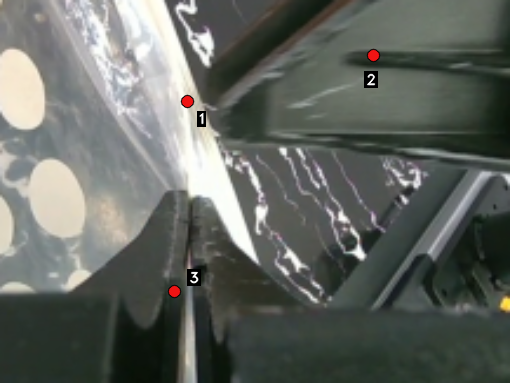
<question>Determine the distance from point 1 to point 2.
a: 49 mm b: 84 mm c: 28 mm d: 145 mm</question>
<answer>a: 49 mm</answer>
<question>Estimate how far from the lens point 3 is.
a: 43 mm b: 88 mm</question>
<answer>b: 88 mm</answer>
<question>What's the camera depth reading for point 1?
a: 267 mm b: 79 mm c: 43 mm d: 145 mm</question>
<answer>d: 145 mm</answer>
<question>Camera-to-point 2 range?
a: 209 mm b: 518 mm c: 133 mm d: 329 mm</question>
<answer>c: 133 mm</answer>
